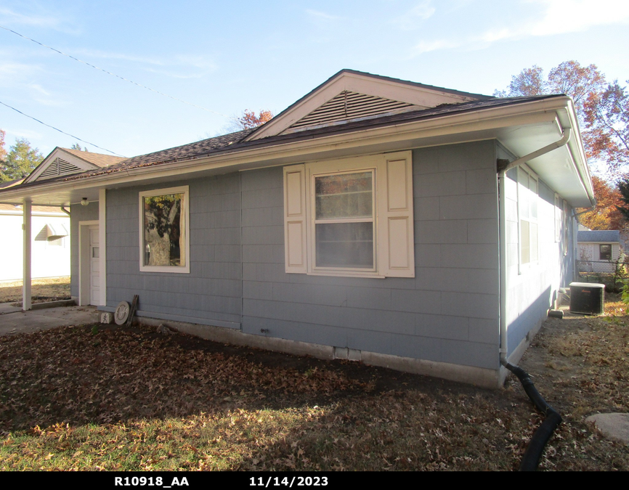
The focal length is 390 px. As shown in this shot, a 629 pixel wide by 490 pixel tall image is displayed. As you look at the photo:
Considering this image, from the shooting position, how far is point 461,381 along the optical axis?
446 cm

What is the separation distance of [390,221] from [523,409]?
2.45 m

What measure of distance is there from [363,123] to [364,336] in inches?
107

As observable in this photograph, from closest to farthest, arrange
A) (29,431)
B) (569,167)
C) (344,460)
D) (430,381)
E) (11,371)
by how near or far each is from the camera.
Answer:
(344,460) → (29,431) → (430,381) → (11,371) → (569,167)

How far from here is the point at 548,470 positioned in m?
2.79

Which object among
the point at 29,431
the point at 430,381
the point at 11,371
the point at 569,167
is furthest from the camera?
the point at 569,167

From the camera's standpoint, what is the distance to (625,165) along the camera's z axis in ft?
88.7

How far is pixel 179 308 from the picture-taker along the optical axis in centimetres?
727

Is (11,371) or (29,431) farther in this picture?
(11,371)

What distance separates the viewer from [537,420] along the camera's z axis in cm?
354

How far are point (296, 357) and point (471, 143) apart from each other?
3620mm

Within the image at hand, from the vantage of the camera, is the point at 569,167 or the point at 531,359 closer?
the point at 531,359

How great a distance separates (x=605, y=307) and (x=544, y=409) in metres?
7.89

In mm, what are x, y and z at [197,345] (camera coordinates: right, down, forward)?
(-1944, 1661, 6465)

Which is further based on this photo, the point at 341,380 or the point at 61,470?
the point at 341,380

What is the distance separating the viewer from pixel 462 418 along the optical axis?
357 centimetres

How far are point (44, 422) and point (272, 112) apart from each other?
2920 centimetres

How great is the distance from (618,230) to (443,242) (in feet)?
133

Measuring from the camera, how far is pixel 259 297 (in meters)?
6.09

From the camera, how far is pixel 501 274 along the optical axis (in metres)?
4.49

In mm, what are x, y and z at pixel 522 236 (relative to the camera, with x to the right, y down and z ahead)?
(3084, -129, 5781)

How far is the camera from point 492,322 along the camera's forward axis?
430cm

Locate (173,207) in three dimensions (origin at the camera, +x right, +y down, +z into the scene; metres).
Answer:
(-2.68, -0.72, 7.40)
